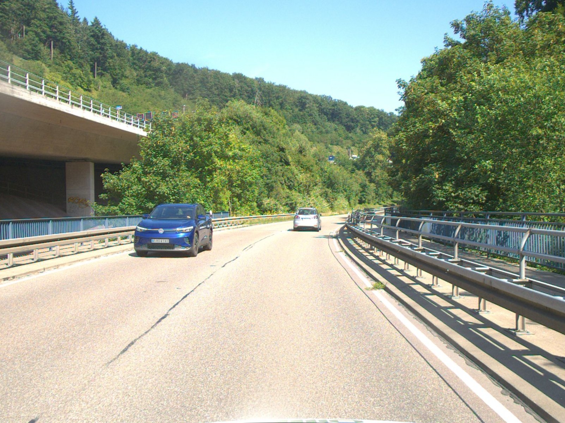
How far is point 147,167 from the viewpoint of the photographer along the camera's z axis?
1411 inches

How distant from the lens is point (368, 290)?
10644 millimetres

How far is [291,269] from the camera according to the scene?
1388 cm

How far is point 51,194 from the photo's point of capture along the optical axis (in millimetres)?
61197

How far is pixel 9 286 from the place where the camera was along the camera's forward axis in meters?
10.5

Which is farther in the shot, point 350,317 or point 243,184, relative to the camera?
point 243,184

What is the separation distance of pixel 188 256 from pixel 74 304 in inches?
326

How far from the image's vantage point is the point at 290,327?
23.9 feet

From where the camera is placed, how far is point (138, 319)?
7543 millimetres

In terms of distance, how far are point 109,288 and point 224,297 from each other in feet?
7.82

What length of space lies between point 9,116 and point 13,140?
2780mm

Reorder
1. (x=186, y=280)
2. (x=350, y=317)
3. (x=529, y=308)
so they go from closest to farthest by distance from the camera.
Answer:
(x=529, y=308), (x=350, y=317), (x=186, y=280)

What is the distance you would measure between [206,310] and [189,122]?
120 feet

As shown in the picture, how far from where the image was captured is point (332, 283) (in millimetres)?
11480

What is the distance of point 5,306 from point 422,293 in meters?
6.59

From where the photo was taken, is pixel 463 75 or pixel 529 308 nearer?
pixel 529 308

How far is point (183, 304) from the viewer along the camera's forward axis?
892 cm

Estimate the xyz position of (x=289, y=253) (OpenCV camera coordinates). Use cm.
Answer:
(22, 131, 1841)

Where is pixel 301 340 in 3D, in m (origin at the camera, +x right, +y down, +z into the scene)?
(0.22, 1.43, 6.62)

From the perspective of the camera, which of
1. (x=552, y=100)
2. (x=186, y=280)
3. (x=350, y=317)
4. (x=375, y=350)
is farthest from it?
(x=552, y=100)

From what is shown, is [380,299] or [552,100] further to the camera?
[552,100]

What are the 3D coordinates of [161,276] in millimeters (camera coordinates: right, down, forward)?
(-2587, 1326, 12265)

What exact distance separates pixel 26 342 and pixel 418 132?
2130 cm
